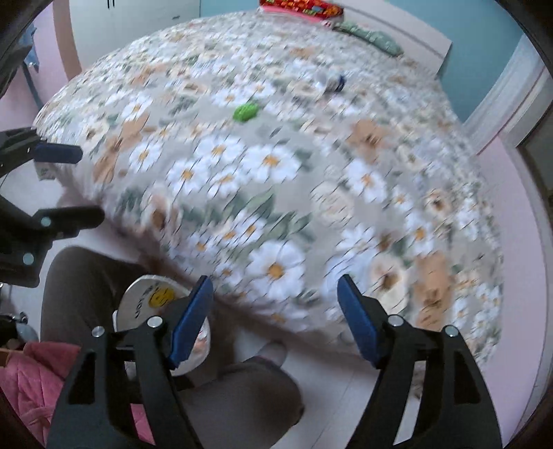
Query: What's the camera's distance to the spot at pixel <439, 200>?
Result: Roughly 35.2 cm.
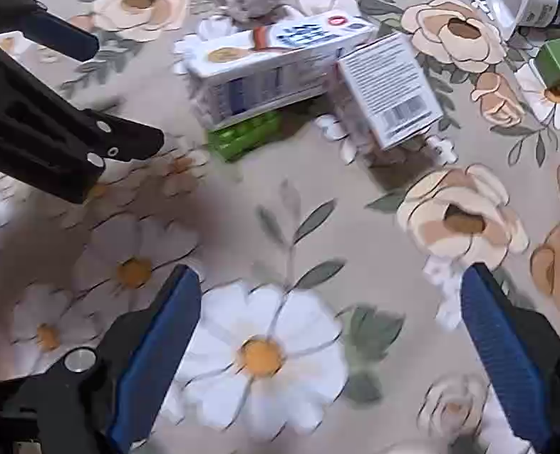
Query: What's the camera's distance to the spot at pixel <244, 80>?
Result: Roughly 23.5 cm.
